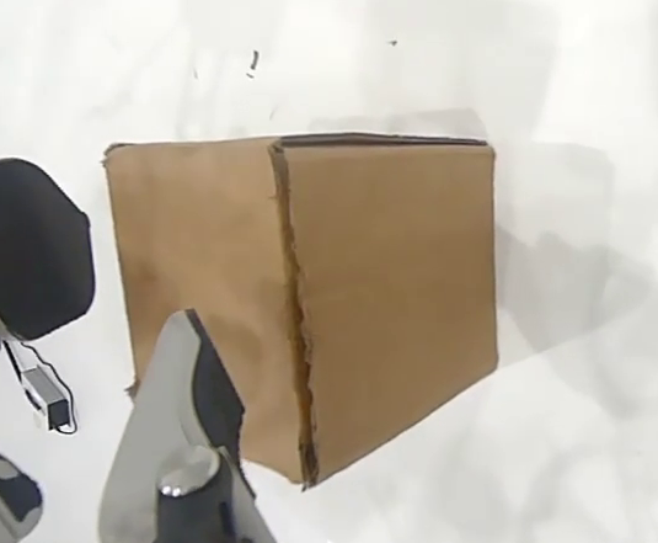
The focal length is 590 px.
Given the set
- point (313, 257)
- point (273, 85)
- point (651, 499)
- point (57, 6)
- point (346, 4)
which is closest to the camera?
point (313, 257)

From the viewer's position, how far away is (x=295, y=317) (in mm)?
139

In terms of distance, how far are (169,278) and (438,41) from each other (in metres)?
0.111

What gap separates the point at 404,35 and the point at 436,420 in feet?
0.461

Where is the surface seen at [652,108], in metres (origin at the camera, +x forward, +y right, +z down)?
(0.143, 0.087, -0.044)

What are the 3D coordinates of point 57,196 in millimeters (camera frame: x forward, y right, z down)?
(223, -89, -26)

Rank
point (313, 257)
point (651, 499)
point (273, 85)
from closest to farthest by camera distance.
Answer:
point (313, 257)
point (651, 499)
point (273, 85)

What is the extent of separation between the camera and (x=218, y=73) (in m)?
0.278

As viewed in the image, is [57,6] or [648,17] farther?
[57,6]

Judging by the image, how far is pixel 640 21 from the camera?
0.141m

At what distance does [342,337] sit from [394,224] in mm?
32

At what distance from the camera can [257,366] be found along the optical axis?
15.0cm

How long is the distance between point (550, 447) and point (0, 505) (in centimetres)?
15.1

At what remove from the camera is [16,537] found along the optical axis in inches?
4.66

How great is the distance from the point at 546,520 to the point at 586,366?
0.205ft

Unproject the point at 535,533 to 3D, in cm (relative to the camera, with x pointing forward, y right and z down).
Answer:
(20.0, 7.4, 9.4)

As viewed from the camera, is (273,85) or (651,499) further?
(273,85)

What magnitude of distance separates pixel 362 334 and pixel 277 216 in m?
0.038

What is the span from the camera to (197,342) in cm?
11.2

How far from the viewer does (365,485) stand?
263mm

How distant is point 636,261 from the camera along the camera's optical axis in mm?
154

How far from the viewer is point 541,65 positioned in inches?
6.47

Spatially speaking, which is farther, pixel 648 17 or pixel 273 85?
pixel 273 85
